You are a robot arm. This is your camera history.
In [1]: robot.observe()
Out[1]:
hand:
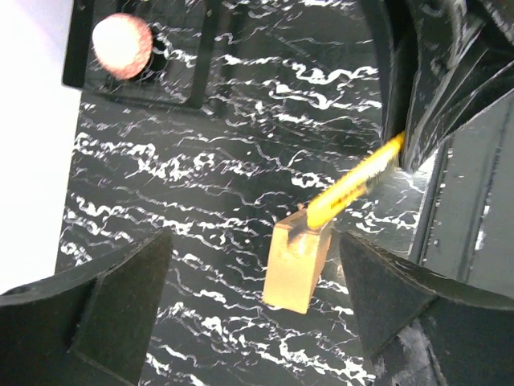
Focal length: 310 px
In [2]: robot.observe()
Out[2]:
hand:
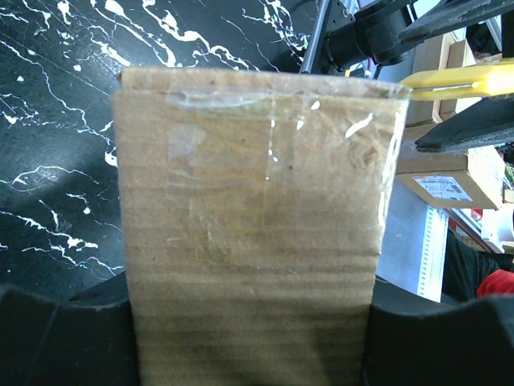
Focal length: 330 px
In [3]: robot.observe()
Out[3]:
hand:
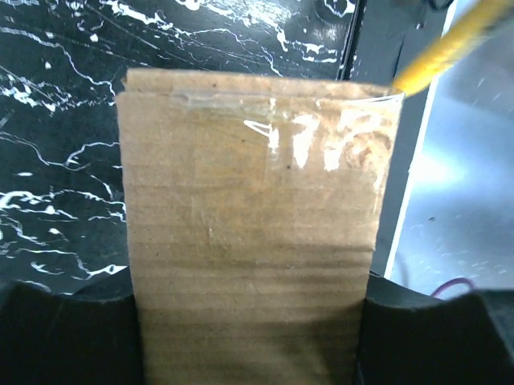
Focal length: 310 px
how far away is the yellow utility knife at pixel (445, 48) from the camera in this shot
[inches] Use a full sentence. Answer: Measured from the camera, the yellow utility knife at pixel (445, 48) is 4.5 inches away.
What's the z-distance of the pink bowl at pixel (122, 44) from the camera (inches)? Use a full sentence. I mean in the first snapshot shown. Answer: The camera sees the pink bowl at pixel (122, 44) at a depth of 21.7 inches.
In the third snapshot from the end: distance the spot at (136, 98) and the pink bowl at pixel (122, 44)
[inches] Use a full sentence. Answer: Between the spot at (136, 98) and the pink bowl at pixel (122, 44), the distance is 4.1 inches.
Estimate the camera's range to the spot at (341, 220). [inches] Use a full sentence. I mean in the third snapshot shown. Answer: The spot at (341, 220) appears at a camera distance of 2.4 inches.
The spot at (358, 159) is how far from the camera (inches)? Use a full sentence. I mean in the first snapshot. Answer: The z-distance from the camera to the spot at (358, 159) is 19.5 inches.
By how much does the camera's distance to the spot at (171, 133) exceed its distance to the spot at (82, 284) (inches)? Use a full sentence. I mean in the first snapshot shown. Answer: The difference in camera distance, the spot at (171, 133) minus the spot at (82, 284), is 20.8 inches.
